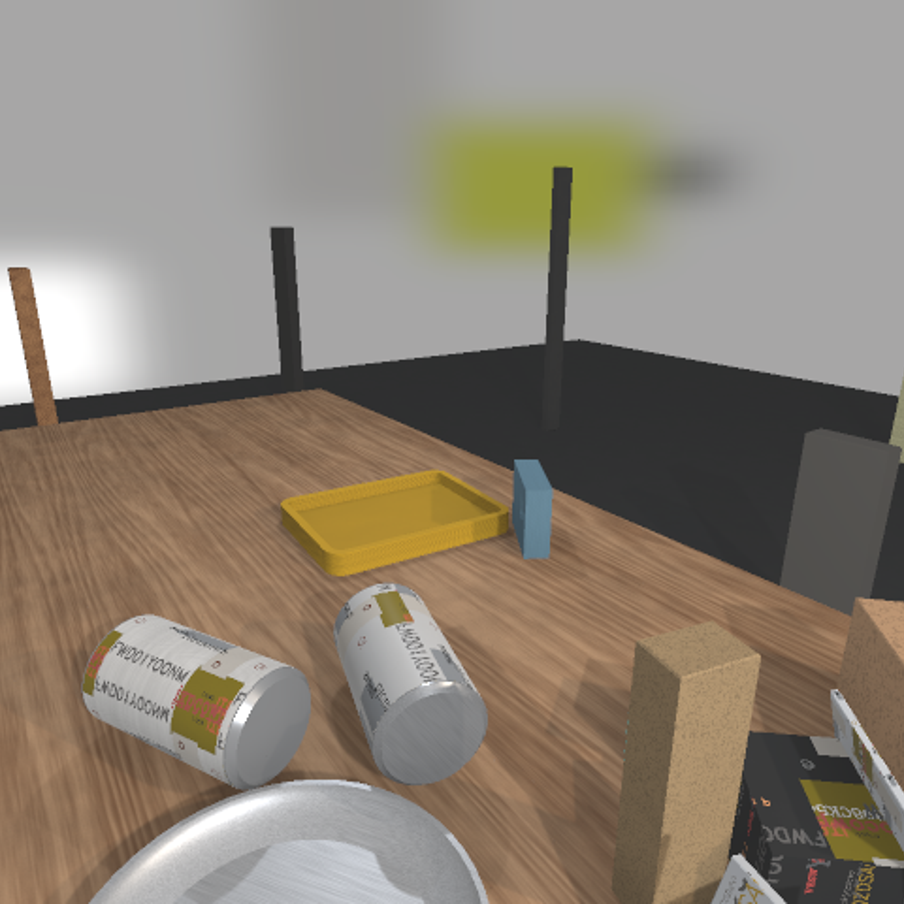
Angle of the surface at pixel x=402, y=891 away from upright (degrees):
90
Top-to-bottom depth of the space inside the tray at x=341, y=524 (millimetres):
14
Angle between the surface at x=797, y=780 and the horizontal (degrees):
0
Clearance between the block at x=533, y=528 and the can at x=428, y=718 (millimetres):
178
